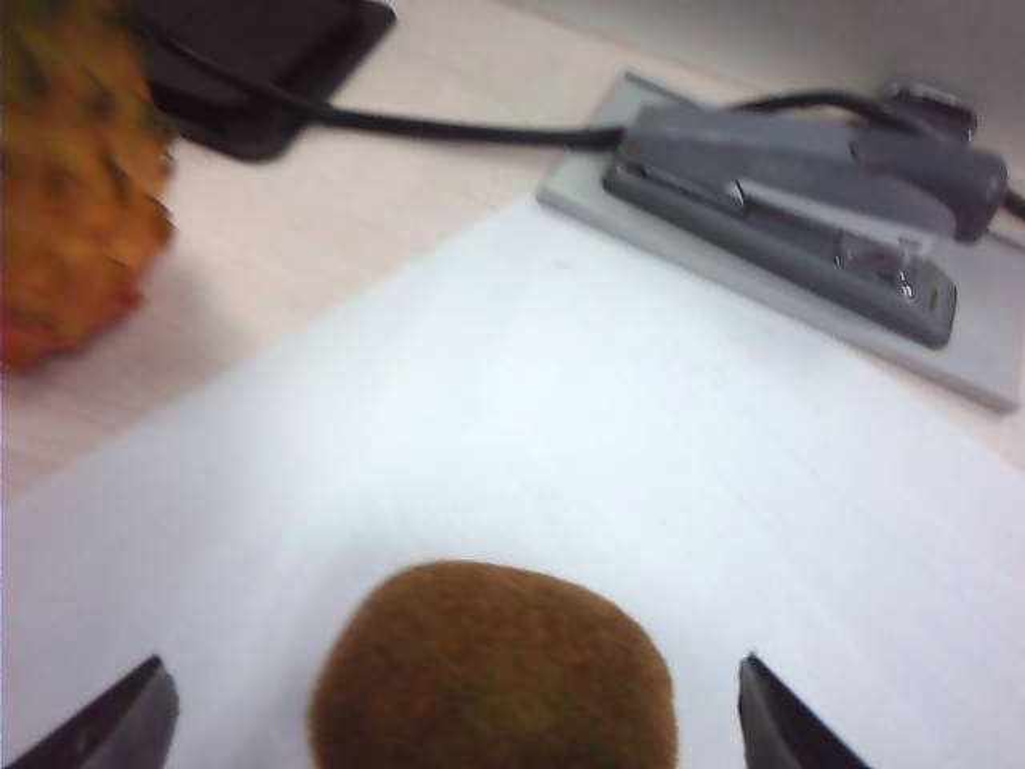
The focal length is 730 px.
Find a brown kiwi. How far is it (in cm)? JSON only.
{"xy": [494, 675], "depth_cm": 12.4}
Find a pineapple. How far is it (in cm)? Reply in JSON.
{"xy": [64, 210], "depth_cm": 15.9}
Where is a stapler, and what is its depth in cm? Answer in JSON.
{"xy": [801, 210], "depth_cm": 25.3}
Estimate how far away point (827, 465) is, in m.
0.23
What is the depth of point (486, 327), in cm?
23.4
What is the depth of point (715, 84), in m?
0.33
